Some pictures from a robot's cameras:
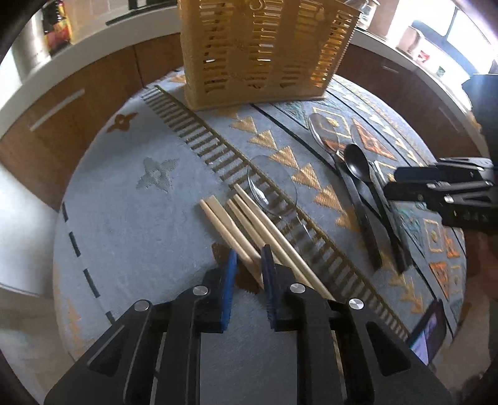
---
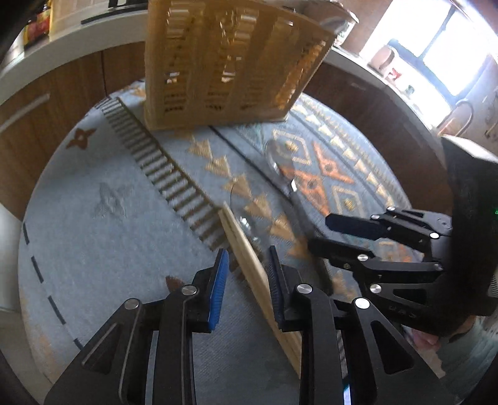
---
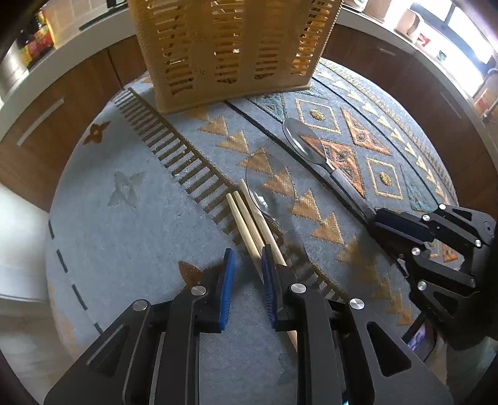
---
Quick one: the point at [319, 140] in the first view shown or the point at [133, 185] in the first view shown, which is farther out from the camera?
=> the point at [319, 140] in the first view shown
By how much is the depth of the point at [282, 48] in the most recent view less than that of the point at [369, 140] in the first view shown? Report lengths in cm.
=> 6.9 centimeters
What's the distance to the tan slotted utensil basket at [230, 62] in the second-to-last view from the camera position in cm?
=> 13.5 centimeters
